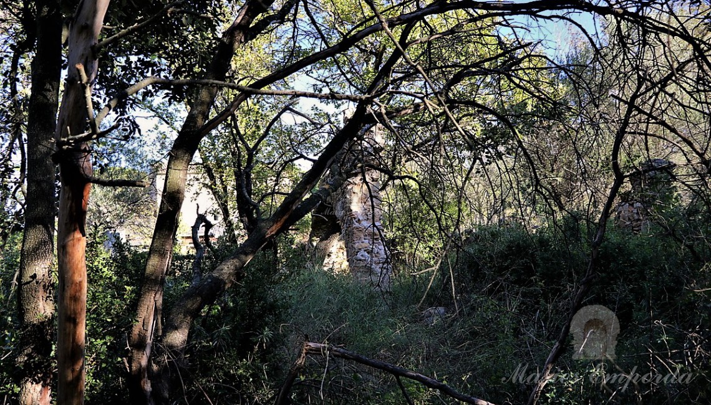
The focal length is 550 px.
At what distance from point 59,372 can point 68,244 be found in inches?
25.6

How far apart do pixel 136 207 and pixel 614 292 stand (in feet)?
39.9

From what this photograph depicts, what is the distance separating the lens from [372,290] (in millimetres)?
8070

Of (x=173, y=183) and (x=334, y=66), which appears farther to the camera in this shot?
(x=334, y=66)

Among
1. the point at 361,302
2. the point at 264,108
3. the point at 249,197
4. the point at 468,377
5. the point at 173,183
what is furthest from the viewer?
the point at 264,108

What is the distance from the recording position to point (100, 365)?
13.8ft

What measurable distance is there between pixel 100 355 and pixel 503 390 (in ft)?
11.7

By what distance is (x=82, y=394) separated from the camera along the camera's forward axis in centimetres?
273

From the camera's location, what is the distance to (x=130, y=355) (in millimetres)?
3473

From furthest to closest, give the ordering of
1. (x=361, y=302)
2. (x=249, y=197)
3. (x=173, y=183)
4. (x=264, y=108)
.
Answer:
(x=264, y=108), (x=361, y=302), (x=249, y=197), (x=173, y=183)

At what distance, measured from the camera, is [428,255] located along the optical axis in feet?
30.4

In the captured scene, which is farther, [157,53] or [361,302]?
[361,302]

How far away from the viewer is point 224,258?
5395 millimetres

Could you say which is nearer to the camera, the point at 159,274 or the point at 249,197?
the point at 159,274

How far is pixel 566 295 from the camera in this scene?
22.9 ft

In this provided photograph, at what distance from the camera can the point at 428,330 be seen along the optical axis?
6.79 m

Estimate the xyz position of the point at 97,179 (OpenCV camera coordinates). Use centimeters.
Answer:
(-107, -10, 226)

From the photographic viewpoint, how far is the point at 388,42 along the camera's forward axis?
791 centimetres

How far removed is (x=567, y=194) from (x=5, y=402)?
4.95 meters

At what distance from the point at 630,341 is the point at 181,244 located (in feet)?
19.7

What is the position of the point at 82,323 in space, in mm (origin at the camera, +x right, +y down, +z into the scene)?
(-1333, 593, 2664)

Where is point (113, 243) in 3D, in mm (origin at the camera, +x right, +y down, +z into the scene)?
(-2406, 406, 5414)

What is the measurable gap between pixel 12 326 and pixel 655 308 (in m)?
5.88
